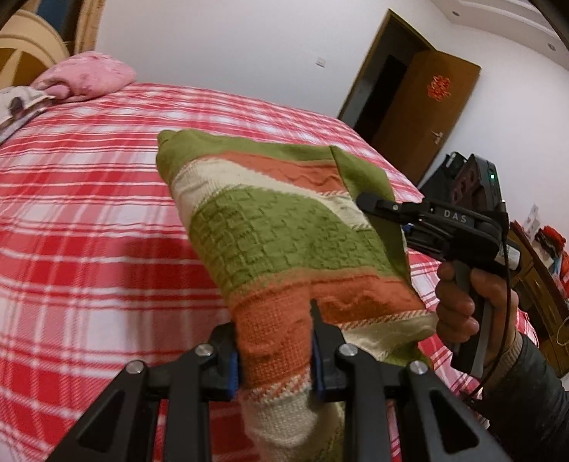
**How far away does the striped sweater at x=284, y=230 sit from the point where this was shot? Round it.**
11 centimetres.

**hey which is further back, the spot at pixel x=256, y=439 or the spot at pixel x=452, y=360**
The spot at pixel x=452, y=360.

**Between the spot at pixel x=116, y=82 and the spot at pixel x=165, y=380, what's closest to the camera?**
The spot at pixel x=165, y=380.

**Distance of the spot at pixel x=297, y=56 from the lens? Round it.**
173 centimetres.

**Give me the range from the camera to the spot at pixel x=165, y=344. Round it.**
17 centimetres.

**Is the spot at pixel x=269, y=394 in excess of 20 centimetres from the lens? True or false?**
False.

**Distance between the striped sweater at x=284, y=230 and the spot at pixel x=256, y=439 please
Round it.**
9 centimetres.

